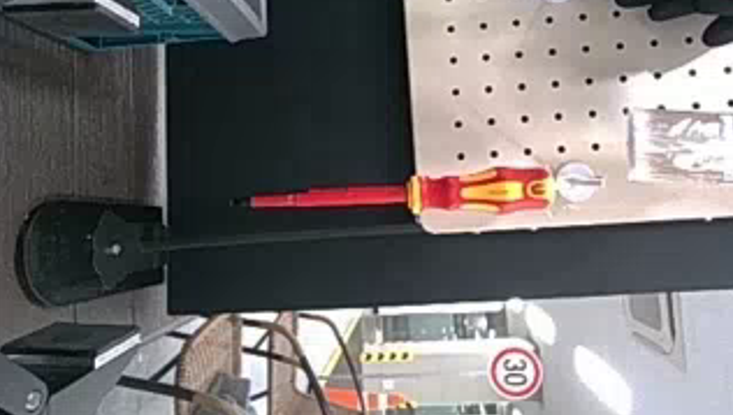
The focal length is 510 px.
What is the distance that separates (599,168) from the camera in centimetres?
43.1

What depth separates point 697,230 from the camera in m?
0.46

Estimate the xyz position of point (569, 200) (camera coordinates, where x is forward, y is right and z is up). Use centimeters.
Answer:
(43.3, 17.4, 0.6)

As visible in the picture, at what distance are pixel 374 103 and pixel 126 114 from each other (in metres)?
0.24

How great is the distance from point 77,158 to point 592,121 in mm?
432

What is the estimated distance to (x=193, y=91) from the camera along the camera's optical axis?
523mm

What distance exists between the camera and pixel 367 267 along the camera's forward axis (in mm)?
496

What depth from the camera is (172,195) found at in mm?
524

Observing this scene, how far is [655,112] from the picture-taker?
1.128 ft

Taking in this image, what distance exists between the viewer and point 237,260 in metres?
0.52

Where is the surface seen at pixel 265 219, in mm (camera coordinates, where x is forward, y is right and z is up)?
(513, -102, -11)

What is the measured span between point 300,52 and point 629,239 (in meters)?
0.36

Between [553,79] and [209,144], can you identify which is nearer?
[553,79]

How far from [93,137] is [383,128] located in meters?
0.26

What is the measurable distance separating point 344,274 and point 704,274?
32.9 centimetres

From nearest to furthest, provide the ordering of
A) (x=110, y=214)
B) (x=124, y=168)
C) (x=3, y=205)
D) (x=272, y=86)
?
(x=3, y=205) → (x=110, y=214) → (x=124, y=168) → (x=272, y=86)

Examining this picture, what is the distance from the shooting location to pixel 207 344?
4.434ft

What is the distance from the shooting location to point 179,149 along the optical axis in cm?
52.5

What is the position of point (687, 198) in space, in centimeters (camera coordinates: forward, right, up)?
(42.4, 27.1, 0.8)

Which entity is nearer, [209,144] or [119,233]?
[119,233]

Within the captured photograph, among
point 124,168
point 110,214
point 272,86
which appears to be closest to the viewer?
point 110,214

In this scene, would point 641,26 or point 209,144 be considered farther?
point 209,144

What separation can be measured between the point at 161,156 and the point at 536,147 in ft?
1.23
